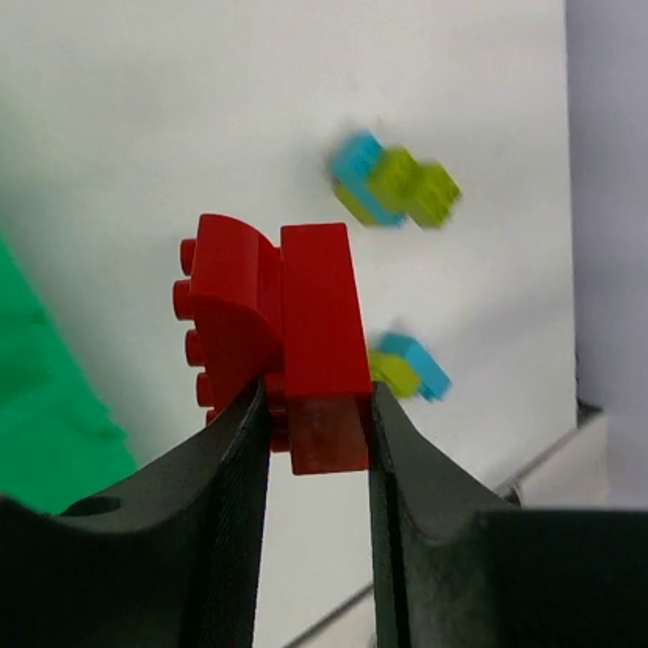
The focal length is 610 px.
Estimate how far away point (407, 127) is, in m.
0.475
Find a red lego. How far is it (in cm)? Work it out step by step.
Location: (276, 315)
Edge pixels: (187, 358), (362, 329)
Apparent size = sqrt((362 - 187)^2 + (358 - 329)^2) = 177 px
Physical size ≈ 4.3 cm
Depth = focal length * physical size / apparent size = 610 * 4.3 / 177 = 14.8 cm
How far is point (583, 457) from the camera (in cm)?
72.6
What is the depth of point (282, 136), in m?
0.403
